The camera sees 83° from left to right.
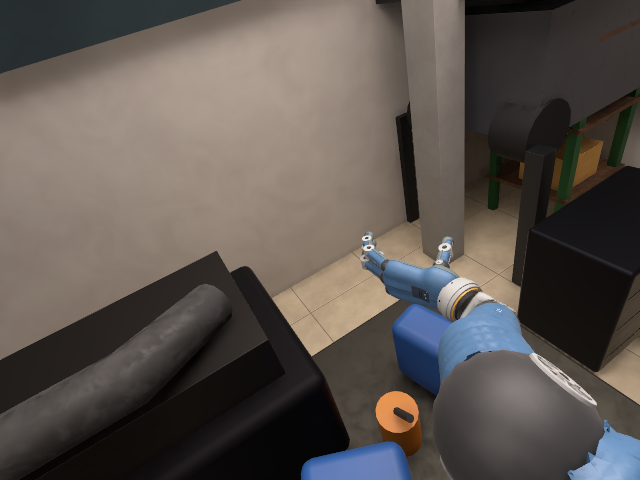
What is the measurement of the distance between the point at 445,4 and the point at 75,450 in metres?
2.122

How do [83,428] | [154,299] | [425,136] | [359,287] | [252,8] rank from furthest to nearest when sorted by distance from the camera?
[359,287]
[425,136]
[252,8]
[154,299]
[83,428]

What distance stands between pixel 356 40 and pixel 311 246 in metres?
1.445

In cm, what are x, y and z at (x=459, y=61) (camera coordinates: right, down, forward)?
(73.9, -94.5, 190.8)

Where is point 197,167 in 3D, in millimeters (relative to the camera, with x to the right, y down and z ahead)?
(-723, -428, 2126)

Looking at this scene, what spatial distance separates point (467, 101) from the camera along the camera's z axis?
2221 mm

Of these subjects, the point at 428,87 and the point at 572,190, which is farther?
the point at 572,190

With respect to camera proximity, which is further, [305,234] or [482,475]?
[305,234]

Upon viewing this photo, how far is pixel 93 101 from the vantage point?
175.1cm

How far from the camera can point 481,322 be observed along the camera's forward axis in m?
0.370

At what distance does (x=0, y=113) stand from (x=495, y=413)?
2173mm

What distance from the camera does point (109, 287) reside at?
85.84 inches

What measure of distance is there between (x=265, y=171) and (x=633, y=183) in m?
2.032

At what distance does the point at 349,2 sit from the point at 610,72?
153.0cm

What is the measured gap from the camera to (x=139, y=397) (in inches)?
24.31

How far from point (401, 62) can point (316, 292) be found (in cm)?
175.8

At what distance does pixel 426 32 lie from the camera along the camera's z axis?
1.801 meters

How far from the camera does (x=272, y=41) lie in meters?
2.027

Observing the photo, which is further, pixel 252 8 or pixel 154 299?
pixel 252 8

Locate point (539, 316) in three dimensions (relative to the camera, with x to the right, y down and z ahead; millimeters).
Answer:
(1206, 420, 1979)

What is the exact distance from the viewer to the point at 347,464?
71.4 cm

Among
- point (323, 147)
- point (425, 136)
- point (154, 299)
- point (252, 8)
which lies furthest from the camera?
point (323, 147)

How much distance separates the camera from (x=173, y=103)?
1.921 metres
